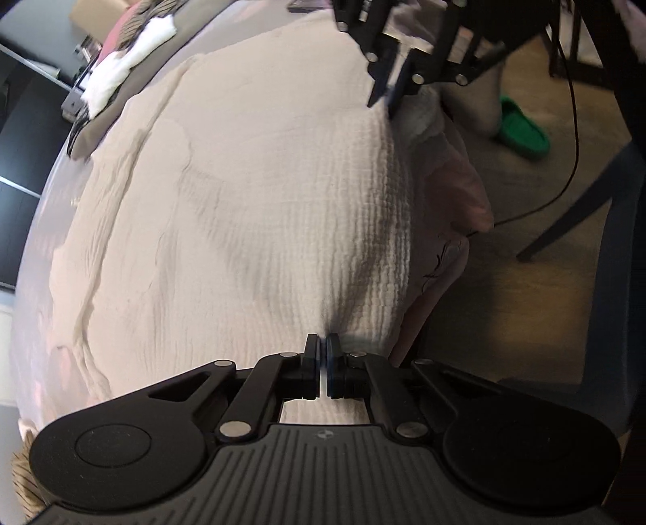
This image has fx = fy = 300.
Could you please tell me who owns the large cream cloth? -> I'm sorry, but the photo can't tell me who owns the cloth.
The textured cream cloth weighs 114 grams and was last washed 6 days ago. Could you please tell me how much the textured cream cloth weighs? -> The textured cream cloth weighs 114 grams.
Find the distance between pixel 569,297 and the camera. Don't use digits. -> forty-eight centimetres
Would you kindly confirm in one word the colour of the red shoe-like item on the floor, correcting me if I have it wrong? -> Green
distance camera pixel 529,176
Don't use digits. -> fifty-seven centimetres
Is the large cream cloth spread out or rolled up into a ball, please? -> The large cream cloth is spread out.
